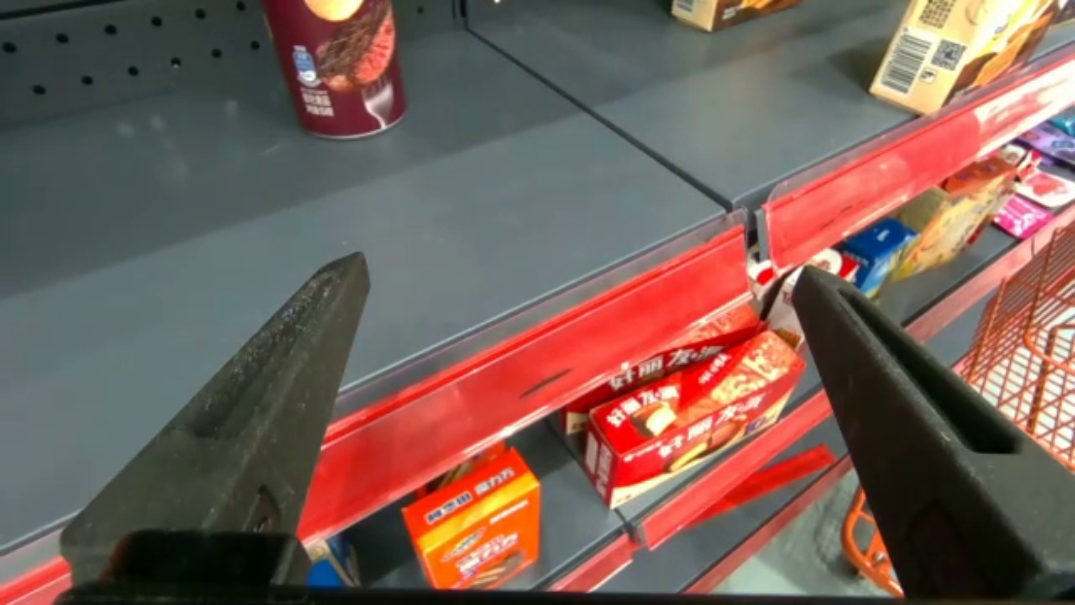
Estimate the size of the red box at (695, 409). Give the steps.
Actual size ~ 25.2 cm
Opposite edges: (586, 467), (798, 356)
Size in the image = sqrt((798 - 586)**2 + (467 - 356)**2) = 239 px
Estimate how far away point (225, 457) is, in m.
0.075
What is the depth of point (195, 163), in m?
0.297
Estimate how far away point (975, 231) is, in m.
0.854
